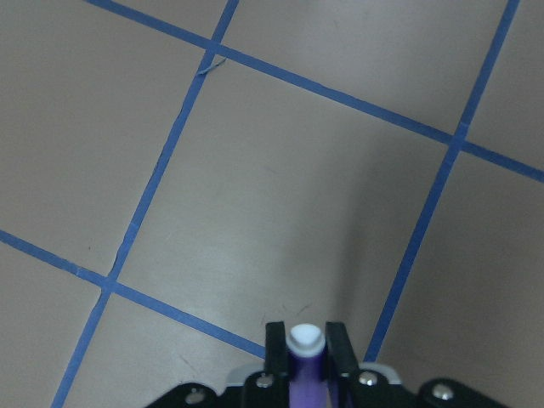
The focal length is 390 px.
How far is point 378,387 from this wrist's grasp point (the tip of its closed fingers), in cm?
5.4

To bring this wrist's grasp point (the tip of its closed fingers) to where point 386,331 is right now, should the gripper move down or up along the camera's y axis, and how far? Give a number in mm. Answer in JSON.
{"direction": "down", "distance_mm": 53}

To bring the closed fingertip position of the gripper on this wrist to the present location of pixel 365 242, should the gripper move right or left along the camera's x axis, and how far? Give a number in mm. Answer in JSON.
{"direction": "right", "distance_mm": 69}

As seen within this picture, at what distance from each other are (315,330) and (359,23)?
312 millimetres

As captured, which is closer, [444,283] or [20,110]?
[444,283]

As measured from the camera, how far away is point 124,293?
35.9cm

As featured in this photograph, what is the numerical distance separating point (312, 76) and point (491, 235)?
215 millimetres

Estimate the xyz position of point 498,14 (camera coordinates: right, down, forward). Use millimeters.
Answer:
(206, -175, 360)

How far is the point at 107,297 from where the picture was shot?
36.0cm

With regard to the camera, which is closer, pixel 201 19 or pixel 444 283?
pixel 444 283

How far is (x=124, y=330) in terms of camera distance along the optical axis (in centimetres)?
35.7

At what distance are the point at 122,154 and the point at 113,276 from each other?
113 millimetres

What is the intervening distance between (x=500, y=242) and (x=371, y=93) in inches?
6.92

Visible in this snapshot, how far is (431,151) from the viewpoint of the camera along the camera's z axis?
0.356 m

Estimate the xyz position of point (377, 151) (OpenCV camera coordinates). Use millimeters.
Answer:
(94, -49, 358)

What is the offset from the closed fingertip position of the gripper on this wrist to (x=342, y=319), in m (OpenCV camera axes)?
(0.049, 0.043, 0.190)

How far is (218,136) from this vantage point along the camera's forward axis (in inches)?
14.33

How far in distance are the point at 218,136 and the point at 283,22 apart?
12.3cm

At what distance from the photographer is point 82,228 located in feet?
1.194

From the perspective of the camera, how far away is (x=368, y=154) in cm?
35.8

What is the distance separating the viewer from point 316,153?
1.180ft

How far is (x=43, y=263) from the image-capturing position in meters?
0.364

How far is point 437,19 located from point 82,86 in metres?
0.337

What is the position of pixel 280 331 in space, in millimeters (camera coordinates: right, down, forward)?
(2, 46, 146)
